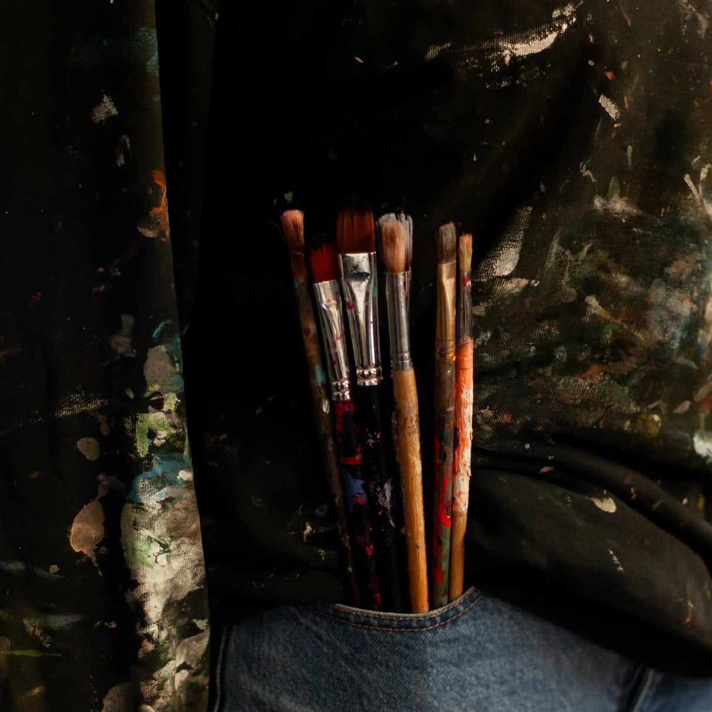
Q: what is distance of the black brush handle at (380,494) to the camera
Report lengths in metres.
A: 0.565 metres.
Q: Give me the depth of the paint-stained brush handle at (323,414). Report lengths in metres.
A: 0.560 metres.
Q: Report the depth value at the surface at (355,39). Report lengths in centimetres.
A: 53.6 centimetres.
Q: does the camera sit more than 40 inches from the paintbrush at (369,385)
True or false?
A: False.
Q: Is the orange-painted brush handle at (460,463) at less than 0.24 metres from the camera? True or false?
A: False.
